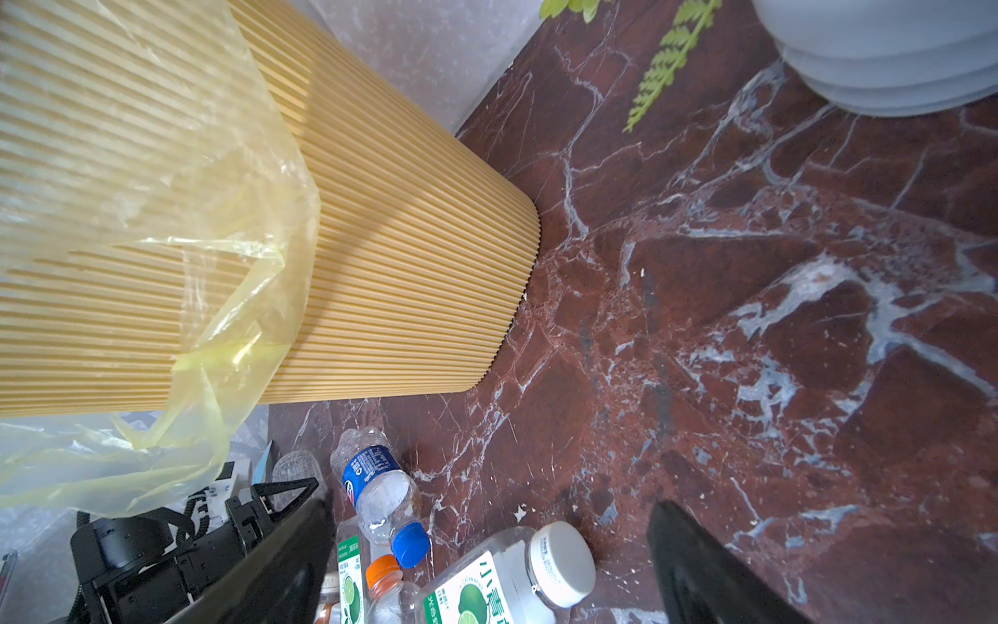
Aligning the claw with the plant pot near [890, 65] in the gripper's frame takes fifteen centimetres to the right and eleven centimetres up.
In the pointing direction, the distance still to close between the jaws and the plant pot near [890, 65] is nine centimetres.
